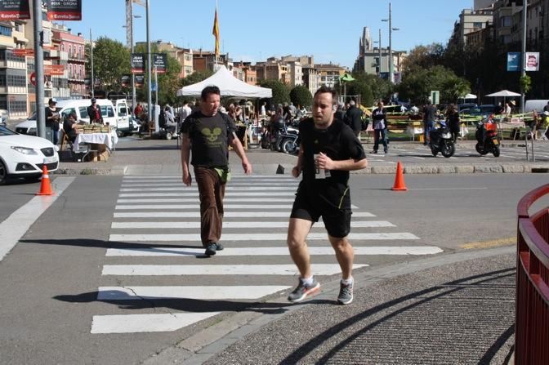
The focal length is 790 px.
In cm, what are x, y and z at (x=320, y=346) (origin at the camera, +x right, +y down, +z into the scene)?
(32, 115, 557)

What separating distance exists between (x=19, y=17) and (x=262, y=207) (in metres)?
13.0

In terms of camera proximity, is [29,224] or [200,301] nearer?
[200,301]

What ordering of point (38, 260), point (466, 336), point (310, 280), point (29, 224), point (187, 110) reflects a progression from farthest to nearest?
point (187, 110) > point (29, 224) > point (38, 260) > point (310, 280) > point (466, 336)

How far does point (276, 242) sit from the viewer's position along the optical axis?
10.2m

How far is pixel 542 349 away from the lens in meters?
3.49

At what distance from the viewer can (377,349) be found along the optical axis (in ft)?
17.7

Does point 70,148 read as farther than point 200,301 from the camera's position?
Yes

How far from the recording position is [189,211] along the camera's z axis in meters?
13.1

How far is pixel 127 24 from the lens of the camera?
7356cm

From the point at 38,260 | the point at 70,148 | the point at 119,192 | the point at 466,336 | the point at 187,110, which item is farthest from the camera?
the point at 187,110

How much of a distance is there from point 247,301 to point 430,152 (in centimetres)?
2274

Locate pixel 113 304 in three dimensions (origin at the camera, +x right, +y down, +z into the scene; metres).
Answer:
(-1.43, 1.09, 7.05)

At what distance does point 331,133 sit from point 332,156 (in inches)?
7.6

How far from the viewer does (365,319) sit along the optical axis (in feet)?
20.5

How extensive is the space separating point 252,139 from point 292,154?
6.80m

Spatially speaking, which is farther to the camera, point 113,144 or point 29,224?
point 113,144

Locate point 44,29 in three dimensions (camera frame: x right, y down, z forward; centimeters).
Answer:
(-689, -457, 2377)

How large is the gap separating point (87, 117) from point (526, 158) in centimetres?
2162

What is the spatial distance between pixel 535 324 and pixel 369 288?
3.73 meters

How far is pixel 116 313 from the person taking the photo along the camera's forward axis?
6.80 m

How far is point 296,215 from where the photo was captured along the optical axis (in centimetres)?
666

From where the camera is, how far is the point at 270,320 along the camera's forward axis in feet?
21.2
